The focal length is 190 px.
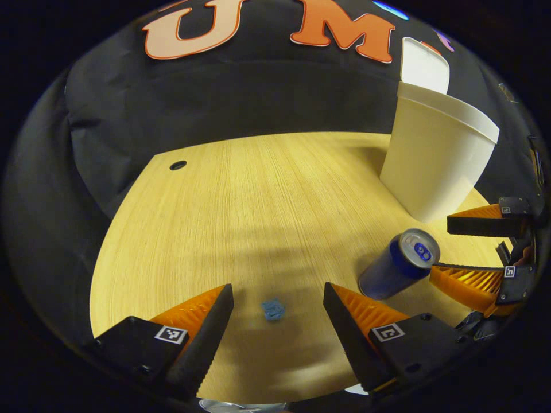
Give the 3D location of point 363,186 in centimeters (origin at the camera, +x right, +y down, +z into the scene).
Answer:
(18.0, -4.8, 34.6)

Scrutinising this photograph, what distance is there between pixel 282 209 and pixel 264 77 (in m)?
0.394

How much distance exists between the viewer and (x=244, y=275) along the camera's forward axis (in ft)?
0.700

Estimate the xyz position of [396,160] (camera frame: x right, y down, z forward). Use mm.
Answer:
(246, -106, 303)

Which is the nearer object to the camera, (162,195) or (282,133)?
(162,195)

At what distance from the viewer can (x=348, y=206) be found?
303mm

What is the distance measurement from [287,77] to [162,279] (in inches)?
22.19

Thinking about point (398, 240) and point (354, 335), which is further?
point (398, 240)

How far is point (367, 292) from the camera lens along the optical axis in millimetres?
176

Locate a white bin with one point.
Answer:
(433, 166)

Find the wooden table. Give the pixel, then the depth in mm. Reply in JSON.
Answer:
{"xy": [229, 200], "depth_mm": 318}

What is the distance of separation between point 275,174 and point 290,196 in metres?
0.082

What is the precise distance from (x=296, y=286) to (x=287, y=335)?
7.1 cm

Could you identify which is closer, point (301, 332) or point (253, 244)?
point (301, 332)

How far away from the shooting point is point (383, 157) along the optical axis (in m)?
0.446

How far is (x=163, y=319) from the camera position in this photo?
76 mm

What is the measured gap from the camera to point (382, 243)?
9.57 inches

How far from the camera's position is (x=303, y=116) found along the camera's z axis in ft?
1.613

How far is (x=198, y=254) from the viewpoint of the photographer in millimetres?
236

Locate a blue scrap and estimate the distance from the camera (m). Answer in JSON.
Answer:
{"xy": [271, 310], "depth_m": 0.176}
